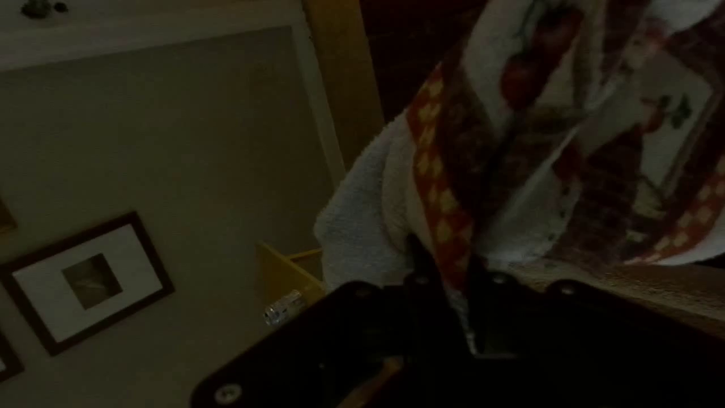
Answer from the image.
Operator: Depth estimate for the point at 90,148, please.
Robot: Around 1.32 metres
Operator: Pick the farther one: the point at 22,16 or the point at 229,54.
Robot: The point at 229,54
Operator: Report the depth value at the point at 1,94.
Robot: Around 1.17 metres
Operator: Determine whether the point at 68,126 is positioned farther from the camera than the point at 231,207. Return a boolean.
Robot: False
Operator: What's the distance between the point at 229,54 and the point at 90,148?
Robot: Around 0.60 metres
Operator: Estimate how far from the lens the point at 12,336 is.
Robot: Around 1.23 metres
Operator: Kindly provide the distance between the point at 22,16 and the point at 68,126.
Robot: Around 0.32 metres
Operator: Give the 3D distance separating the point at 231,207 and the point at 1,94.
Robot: Around 0.75 metres
